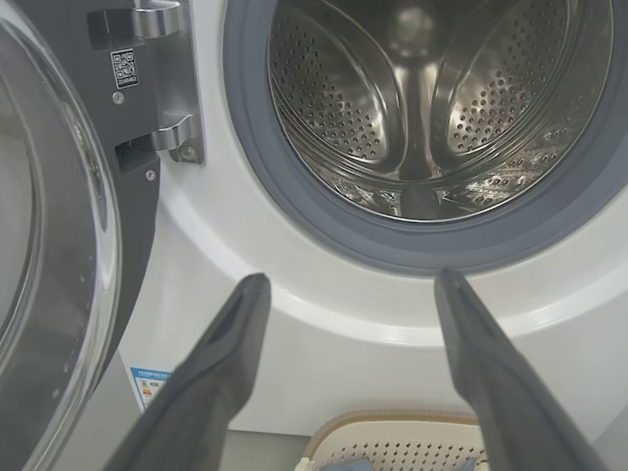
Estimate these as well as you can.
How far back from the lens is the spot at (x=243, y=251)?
38.2 centimetres
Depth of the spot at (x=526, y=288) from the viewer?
37.9 centimetres
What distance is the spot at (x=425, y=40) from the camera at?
55.4 centimetres
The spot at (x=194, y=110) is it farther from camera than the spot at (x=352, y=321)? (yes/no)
no
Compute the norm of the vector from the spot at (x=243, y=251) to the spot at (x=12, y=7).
24.9 centimetres
